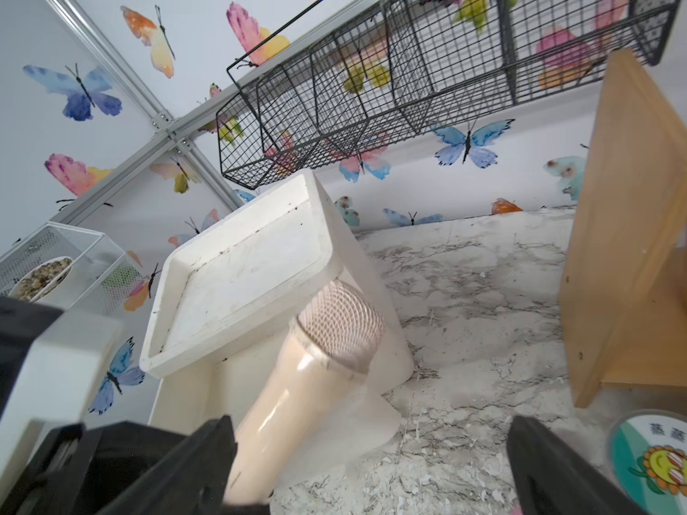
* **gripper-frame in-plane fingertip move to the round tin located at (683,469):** Right: 241 millimetres, then down: 140 millimetres
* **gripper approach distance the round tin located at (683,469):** 78 millimetres
